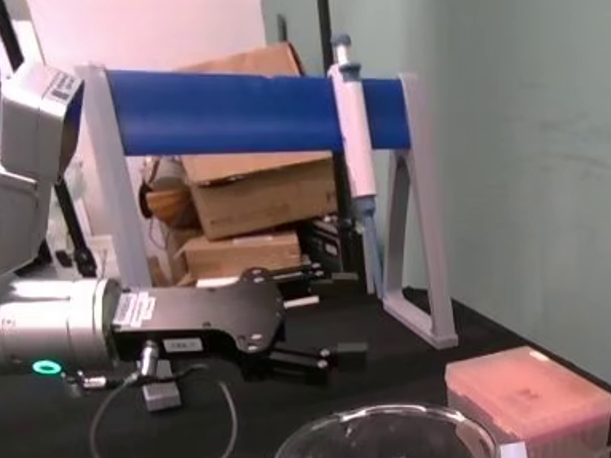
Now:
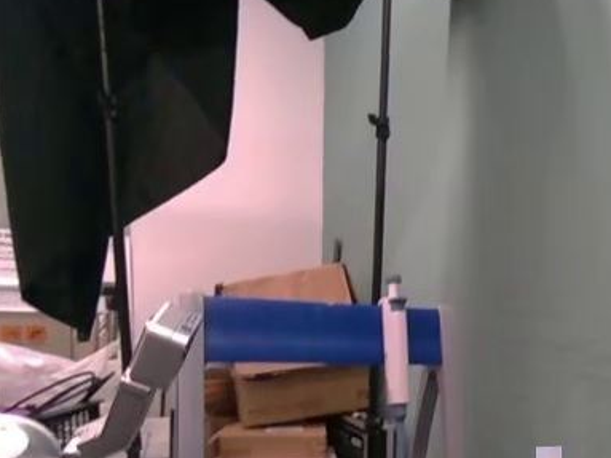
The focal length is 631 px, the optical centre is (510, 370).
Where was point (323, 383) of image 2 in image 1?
[286, 186]
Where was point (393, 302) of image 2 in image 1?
[344, 70]
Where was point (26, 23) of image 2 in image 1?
out of view
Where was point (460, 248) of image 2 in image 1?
[422, 12]
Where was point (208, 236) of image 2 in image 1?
[126, 17]
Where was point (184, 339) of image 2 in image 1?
[58, 109]
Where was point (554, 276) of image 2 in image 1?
[533, 40]
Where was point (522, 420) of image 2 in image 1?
[505, 213]
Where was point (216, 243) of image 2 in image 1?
[137, 25]
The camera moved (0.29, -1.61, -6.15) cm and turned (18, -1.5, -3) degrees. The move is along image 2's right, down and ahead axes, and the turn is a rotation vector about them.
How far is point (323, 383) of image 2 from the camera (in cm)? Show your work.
Match in image 1: (286, 186)
Lens distortion: small
With the camera's turn undone = (286, 186) rotated by (-18, 1.5, 3) degrees = (318, 379)
Parallax in x = 318 − 323 = -5 px, too small to triangulate
Depth ≈ 192.2 cm
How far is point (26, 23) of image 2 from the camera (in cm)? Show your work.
Match in image 1: out of view, so can't triangulate
Depth ≈ 100.0 cm
